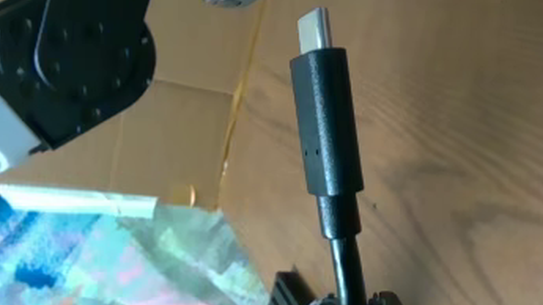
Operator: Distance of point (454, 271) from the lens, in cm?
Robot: 34.9 cm
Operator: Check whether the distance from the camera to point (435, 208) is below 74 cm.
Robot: yes
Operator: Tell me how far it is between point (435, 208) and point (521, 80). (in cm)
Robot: 11.6 cm
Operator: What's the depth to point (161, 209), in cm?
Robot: 99.5 cm
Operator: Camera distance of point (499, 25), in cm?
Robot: 33.8 cm
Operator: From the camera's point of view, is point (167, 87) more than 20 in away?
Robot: yes
